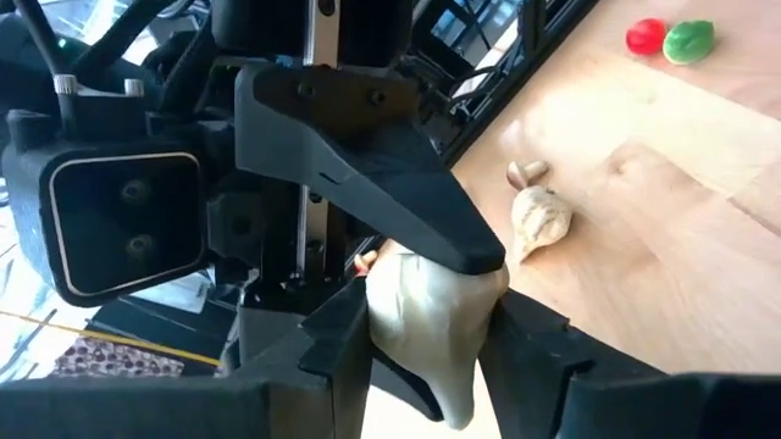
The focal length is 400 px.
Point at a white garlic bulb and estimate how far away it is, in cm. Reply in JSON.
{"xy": [541, 214], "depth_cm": 29.3}
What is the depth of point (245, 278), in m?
0.151
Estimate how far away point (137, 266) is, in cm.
12.7
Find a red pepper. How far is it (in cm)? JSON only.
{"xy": [647, 34], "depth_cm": 31.1}
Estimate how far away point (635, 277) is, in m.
0.244
